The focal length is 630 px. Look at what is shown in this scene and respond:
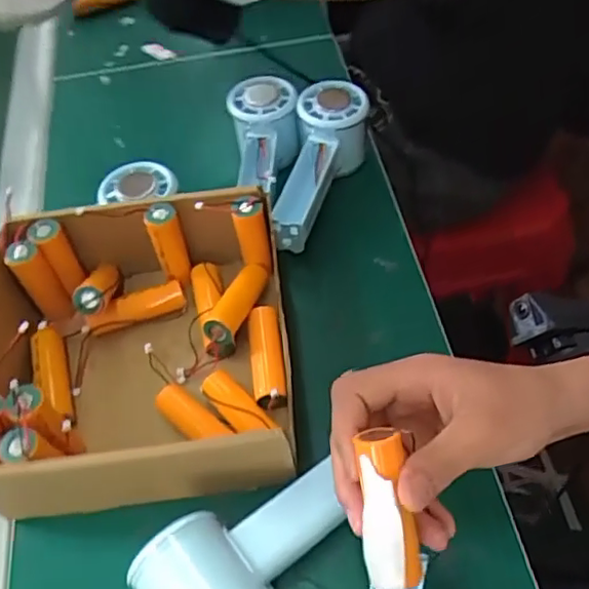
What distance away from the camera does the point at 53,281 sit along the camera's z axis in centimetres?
44.2

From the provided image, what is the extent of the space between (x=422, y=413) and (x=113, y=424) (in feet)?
0.83

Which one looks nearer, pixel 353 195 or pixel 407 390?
pixel 407 390

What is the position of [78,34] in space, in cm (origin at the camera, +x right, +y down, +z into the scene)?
(-23.5, -28.2, 71.5)

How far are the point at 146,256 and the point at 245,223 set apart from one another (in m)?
0.10

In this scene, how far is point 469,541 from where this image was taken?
0.34m

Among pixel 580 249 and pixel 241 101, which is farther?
pixel 580 249

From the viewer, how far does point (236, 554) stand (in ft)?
1.04

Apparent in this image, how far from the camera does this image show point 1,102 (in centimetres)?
76.5

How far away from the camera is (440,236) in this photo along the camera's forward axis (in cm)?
73.1

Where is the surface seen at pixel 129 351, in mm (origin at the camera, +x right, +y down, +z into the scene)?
(-119, 42, 456)

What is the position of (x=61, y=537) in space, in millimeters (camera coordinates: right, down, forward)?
(-141, 147, 374)

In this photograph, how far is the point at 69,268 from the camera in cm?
44.8

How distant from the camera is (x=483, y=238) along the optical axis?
752 mm

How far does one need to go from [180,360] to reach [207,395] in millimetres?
57

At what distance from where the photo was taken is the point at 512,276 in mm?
804

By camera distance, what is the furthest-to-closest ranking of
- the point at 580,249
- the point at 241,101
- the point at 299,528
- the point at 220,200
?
the point at 580,249
the point at 241,101
the point at 220,200
the point at 299,528

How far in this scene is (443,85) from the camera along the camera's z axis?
56.9 centimetres

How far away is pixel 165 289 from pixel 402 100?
0.909 ft

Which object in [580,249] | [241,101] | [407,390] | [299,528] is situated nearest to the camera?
[407,390]

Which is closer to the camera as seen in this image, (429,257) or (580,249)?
(429,257)

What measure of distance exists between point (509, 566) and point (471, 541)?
0.03m

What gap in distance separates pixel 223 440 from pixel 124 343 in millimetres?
162
